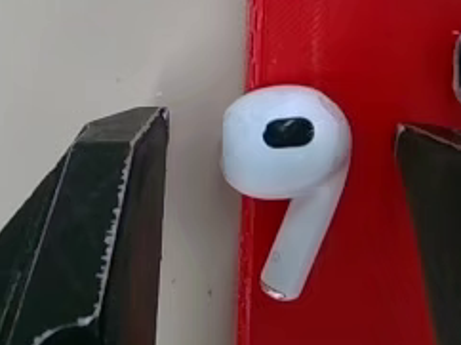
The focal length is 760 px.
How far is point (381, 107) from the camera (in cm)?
10.7
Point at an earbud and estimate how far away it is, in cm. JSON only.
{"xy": [286, 142], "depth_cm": 9.7}
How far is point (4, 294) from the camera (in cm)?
6.5
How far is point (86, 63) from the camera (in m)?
0.108
